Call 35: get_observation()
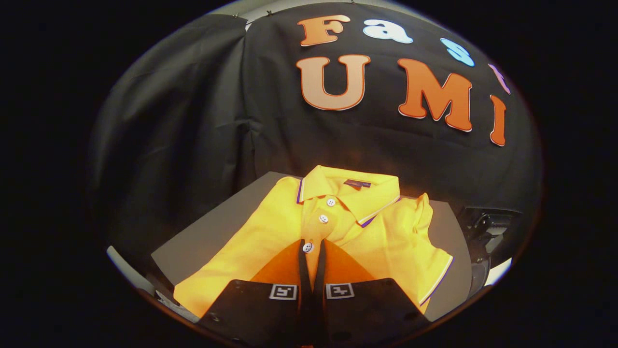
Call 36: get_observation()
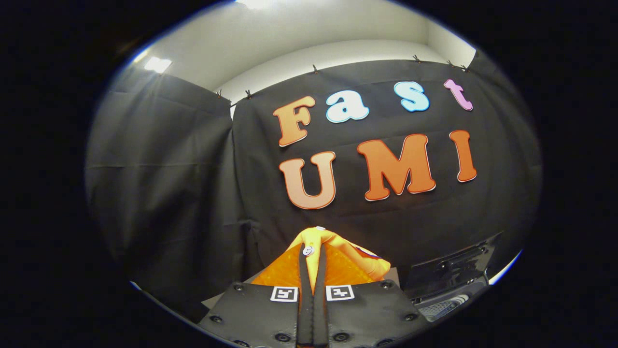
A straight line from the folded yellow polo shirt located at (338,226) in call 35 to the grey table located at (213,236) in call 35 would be 8.4 inches long.
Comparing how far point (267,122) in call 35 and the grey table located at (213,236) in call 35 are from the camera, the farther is point (267,122) in call 35.
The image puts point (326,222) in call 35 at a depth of 8.2 inches.
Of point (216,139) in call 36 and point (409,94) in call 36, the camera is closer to point (409,94) in call 36.
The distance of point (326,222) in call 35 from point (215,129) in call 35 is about 27.1 inches.
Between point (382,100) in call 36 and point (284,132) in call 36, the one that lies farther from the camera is point (284,132) in call 36.
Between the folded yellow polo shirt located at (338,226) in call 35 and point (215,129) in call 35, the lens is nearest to the folded yellow polo shirt located at (338,226) in call 35.
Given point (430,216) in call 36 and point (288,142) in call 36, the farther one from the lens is point (288,142) in call 36.
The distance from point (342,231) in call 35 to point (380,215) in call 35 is 3.0 inches.
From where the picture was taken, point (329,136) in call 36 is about 31.4 inches away.
